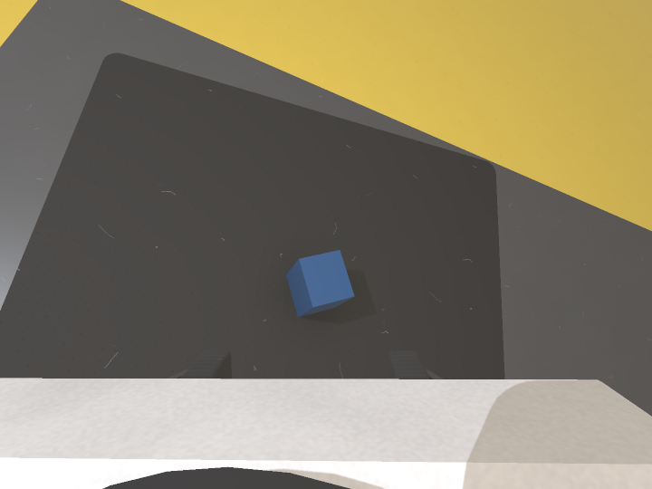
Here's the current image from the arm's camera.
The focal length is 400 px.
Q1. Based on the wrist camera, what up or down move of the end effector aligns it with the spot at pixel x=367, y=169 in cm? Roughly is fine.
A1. Up: 9 cm.

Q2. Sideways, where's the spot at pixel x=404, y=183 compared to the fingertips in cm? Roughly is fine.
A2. Right: 8 cm.

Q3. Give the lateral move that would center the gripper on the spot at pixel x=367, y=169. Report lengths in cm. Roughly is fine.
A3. Right: 4 cm.

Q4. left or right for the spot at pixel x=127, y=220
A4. Left.

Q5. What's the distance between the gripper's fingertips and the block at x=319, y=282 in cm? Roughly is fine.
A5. ~19 cm.

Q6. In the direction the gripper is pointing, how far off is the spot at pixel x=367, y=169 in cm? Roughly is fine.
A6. ~32 cm.

